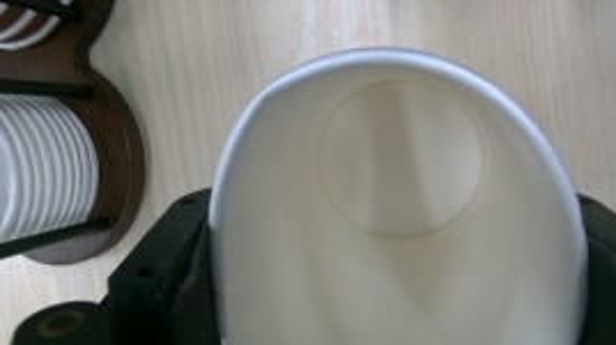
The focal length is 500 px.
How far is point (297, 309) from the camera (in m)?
0.107
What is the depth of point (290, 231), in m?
0.119
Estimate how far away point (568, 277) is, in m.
0.081
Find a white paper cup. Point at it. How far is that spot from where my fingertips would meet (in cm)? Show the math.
Where the fingertips would meet: pixel (382, 217), depth ≈ 11.4 cm
White paper cup: pixel (398, 247), depth ≈ 15.6 cm
Ahead = object depth - fingertip depth = 15.6 - 11.4 = 4.2 cm
Right of the fingertips ≈ 0.9 cm
Down from the fingertips ≈ 1.2 cm
Total distance = √(ahead² + right² + down²) = √(4.2² + 0.9² + 1.2²) = 4.5 cm
